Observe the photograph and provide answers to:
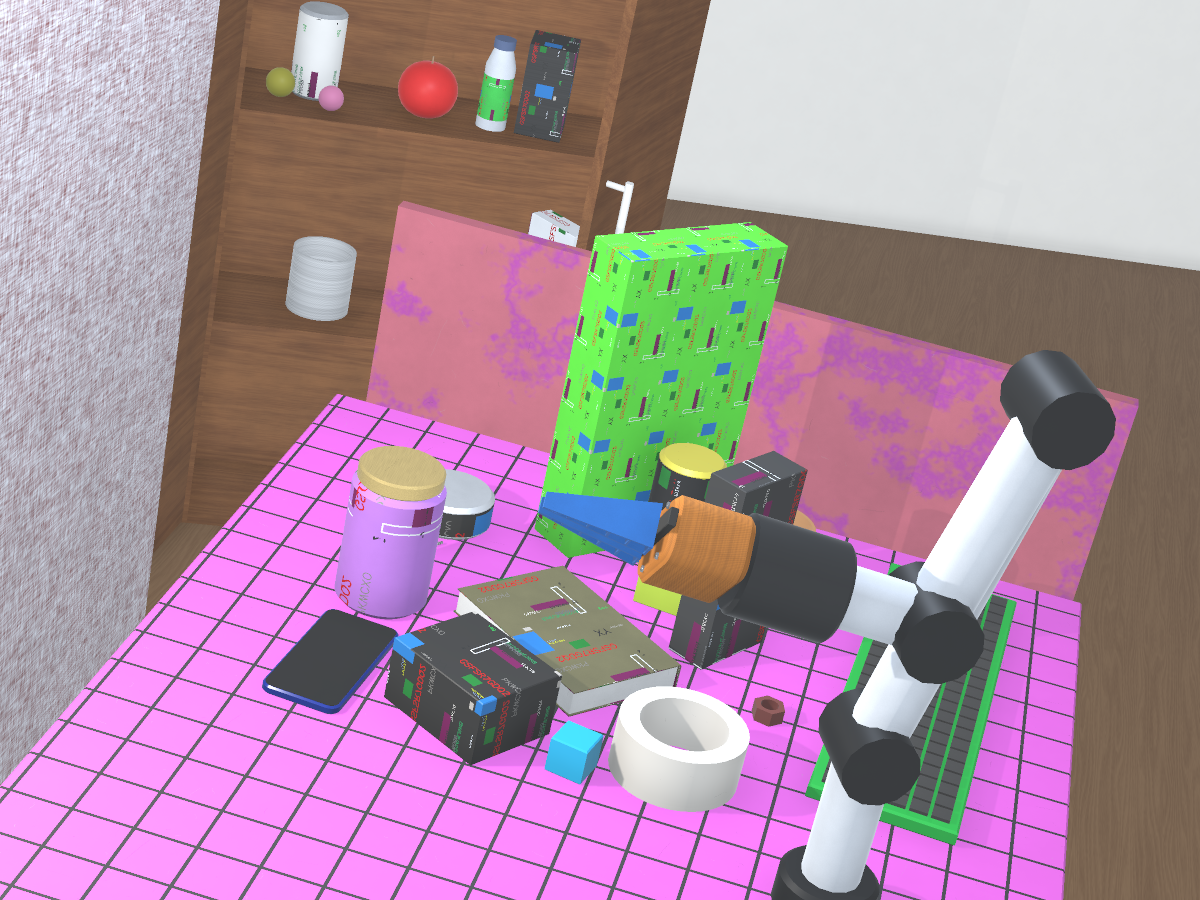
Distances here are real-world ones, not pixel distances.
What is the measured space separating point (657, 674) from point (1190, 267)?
3503 millimetres

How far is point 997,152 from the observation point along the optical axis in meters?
4.952

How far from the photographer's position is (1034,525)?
244.7 centimetres

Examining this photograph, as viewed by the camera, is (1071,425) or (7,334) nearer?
(1071,425)

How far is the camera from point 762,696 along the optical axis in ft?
6.580

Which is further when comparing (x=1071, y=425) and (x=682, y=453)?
(x=682, y=453)

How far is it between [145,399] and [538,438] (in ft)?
1.476

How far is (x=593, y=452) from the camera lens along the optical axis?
6.920ft

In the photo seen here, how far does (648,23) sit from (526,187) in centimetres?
54.4

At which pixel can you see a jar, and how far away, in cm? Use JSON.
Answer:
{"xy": [391, 532], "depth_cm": 194.9}

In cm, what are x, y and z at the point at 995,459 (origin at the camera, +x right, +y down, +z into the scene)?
(27.5, 0.7, 155.7)

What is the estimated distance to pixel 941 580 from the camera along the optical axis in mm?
1555

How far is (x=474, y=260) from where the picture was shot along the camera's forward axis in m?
2.468

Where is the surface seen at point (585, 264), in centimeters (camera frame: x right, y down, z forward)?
(-1.6, -20.2, 244.0)

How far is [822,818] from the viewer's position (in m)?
1.695

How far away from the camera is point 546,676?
6.073 ft

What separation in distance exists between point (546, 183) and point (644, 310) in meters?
1.261

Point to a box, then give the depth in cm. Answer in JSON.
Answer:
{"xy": [659, 358], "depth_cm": 210.2}

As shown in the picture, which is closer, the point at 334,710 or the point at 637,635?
the point at 334,710
